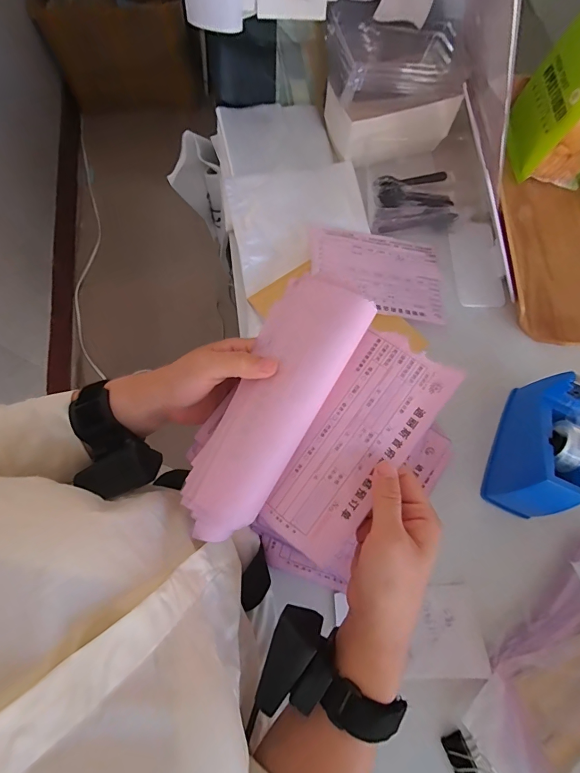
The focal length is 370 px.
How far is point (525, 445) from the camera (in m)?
0.366
